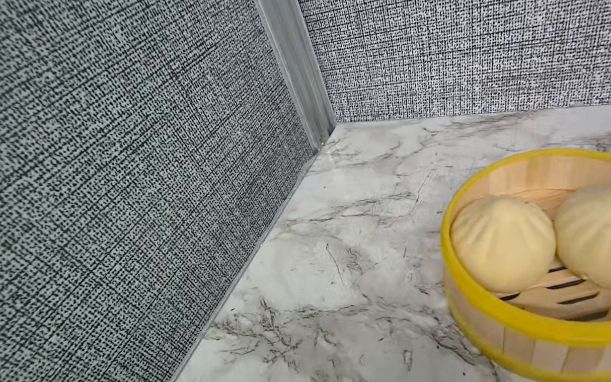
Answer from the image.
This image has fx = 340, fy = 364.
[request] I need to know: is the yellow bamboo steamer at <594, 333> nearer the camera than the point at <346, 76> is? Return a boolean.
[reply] true
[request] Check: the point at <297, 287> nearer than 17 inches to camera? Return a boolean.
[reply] true
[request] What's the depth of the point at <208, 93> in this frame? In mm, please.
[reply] 463
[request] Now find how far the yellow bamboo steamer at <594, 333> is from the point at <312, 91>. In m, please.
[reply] 0.499
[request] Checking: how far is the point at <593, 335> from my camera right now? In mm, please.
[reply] 149
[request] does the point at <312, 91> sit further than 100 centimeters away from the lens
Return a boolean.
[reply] false
